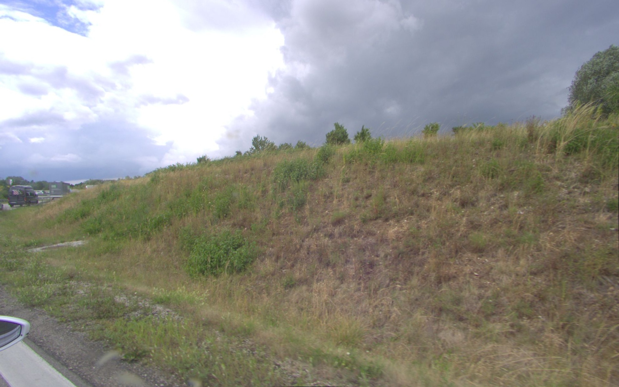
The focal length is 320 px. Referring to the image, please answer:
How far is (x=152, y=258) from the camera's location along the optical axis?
8829mm

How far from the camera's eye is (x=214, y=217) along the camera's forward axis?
9085mm

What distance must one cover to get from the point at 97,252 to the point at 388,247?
337 inches

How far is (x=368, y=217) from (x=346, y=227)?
0.53 metres

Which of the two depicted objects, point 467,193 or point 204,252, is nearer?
point 467,193

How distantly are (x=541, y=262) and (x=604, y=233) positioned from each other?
41.6 inches

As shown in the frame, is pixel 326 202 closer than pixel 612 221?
No

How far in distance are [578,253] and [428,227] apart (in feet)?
7.21

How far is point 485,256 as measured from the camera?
204 inches

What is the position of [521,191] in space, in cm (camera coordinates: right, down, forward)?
(405, -15, 605)

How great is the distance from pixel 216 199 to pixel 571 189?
9201 mm

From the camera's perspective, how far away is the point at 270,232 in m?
7.71

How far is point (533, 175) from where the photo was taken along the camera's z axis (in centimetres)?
604

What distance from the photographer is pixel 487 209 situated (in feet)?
19.7

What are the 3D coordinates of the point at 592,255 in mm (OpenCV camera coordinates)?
(3958, 755, 4441)

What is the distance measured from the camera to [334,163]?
31.3 ft

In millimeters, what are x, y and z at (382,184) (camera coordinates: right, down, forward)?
(1821, -367, 7963)

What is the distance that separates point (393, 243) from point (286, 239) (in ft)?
8.22

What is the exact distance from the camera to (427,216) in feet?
20.8

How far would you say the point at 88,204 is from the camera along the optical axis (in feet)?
60.6

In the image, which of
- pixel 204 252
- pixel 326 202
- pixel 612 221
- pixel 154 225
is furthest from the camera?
pixel 154 225

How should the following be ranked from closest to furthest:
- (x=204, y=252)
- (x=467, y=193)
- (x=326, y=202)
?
(x=467, y=193), (x=204, y=252), (x=326, y=202)

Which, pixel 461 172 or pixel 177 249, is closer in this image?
pixel 461 172
